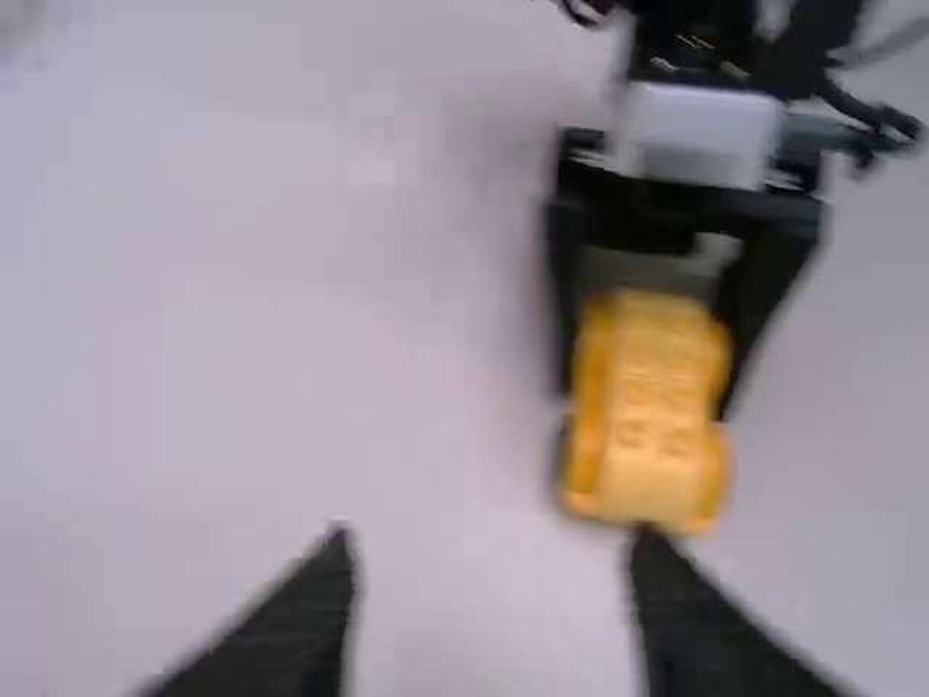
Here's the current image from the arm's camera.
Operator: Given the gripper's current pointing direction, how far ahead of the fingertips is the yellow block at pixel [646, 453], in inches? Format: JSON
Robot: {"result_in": 3}
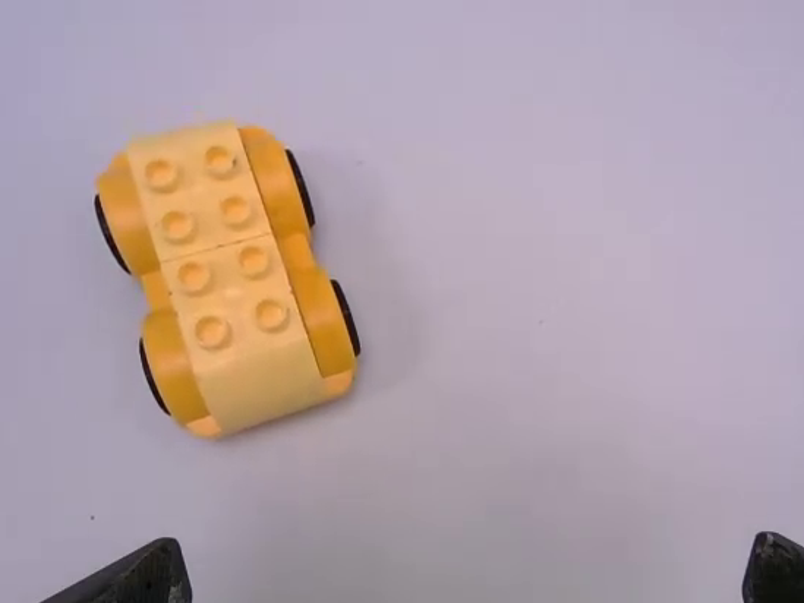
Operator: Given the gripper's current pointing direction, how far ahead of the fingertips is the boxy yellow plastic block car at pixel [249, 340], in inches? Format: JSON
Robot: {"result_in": 3}
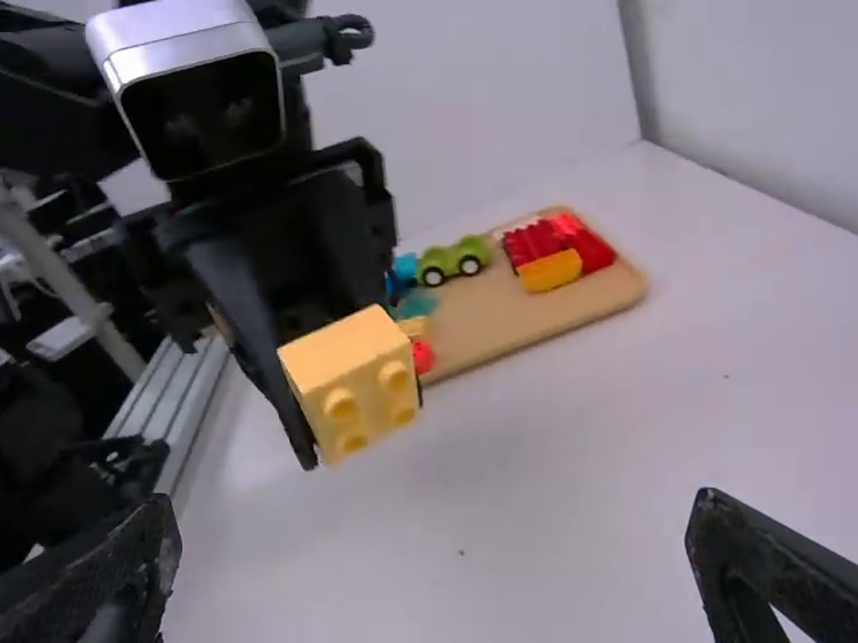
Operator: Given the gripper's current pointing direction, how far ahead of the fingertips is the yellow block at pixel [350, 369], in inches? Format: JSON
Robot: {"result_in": 2}
